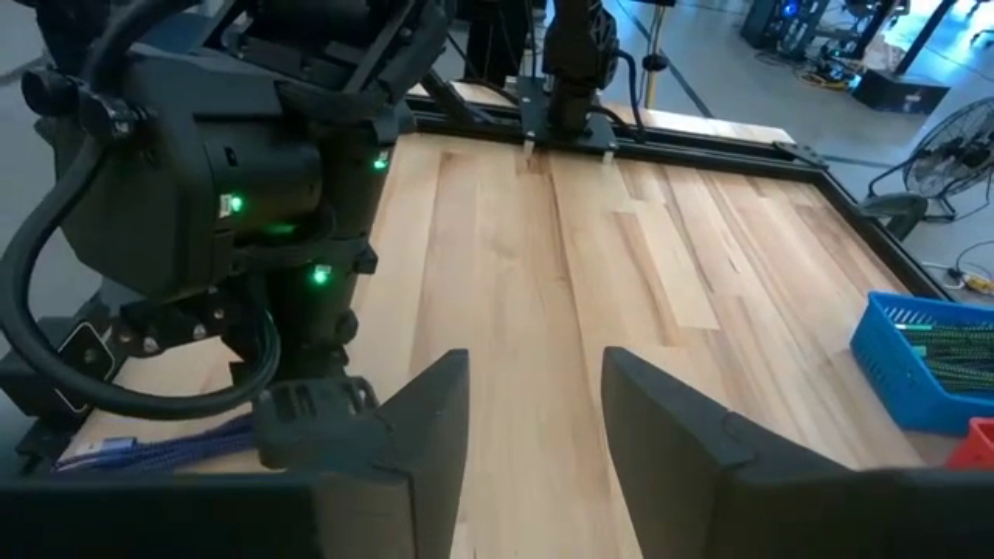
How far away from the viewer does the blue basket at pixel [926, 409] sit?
Maybe 0.377 metres.
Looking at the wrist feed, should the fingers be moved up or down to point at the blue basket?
It's down.
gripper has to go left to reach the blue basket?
no
